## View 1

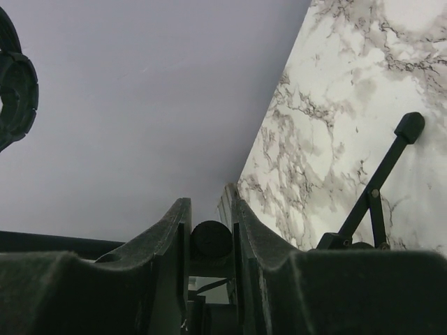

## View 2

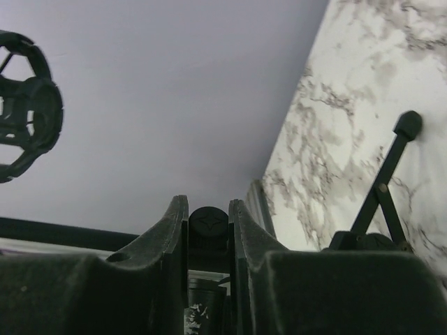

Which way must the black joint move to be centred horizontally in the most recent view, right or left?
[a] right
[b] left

b

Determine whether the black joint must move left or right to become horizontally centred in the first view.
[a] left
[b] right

a

